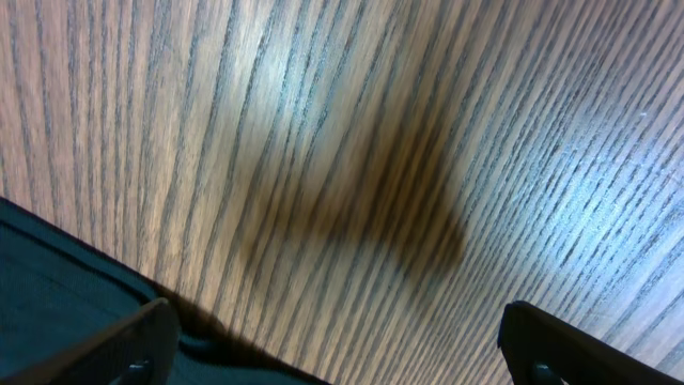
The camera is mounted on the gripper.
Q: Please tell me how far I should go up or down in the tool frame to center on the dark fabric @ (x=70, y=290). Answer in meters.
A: Go 0.029 meters down.
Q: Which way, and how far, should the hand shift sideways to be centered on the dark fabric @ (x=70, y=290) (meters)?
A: Roughly 0.116 meters left.
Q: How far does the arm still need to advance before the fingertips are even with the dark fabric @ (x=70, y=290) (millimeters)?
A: 44 millimeters forward.
